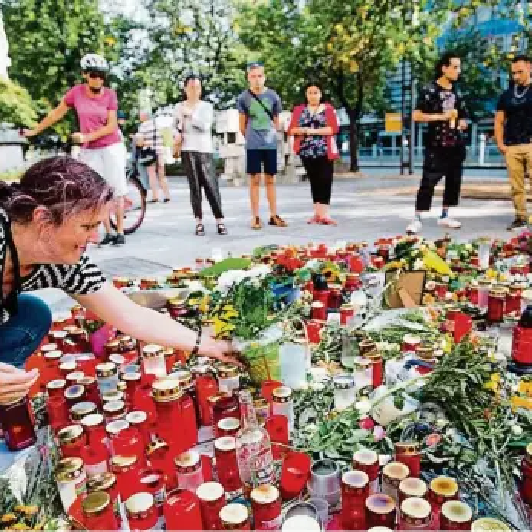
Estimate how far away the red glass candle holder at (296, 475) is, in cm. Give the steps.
Edge pixels: (299, 451), (290, 499)
Actual span ≈ 13.3 cm
Span in pixels = √((299 − 290)² + (499 − 451)²) = 49 px
Focal length ≈ 520 px
Depth = focal length × actual span ÷ span in pixels = 520 × 13.3 ÷ 49 = 141.1 cm
